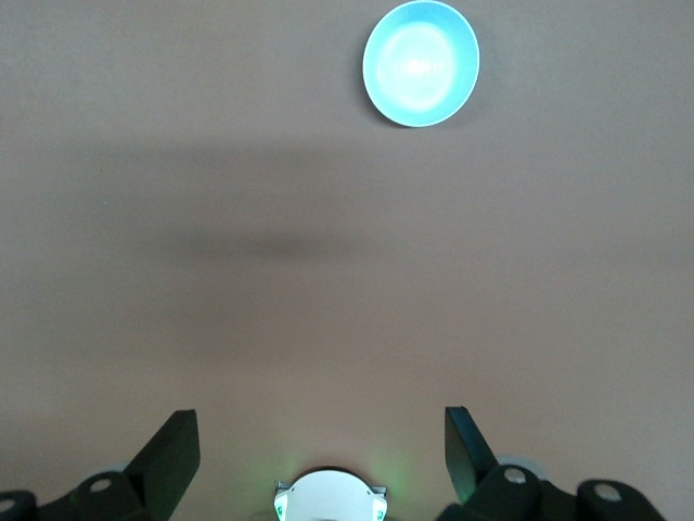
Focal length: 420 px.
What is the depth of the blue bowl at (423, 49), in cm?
44.6
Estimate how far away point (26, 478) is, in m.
0.721
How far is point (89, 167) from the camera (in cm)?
52.2
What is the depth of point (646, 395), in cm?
62.8
